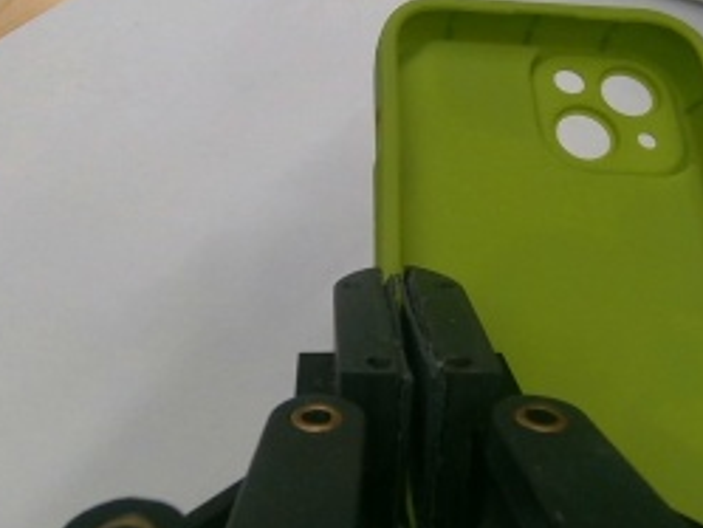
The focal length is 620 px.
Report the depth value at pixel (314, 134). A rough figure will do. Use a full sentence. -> In this image, the depth of pixel (314, 134) is roughly 29 cm.
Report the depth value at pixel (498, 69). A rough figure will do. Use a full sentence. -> In this image, the depth of pixel (498, 69) is roughly 13 cm.
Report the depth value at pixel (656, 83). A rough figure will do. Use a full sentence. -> In this image, the depth of pixel (656, 83) is roughly 14 cm.
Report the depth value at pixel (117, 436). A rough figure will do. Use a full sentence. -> In this image, the depth of pixel (117, 436) is roughly 21 cm.
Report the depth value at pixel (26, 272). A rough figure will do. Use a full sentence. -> In this image, the depth of pixel (26, 272) is roughly 26 cm.
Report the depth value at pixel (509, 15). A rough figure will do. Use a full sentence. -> In this image, the depth of pixel (509, 15) is roughly 13 cm.
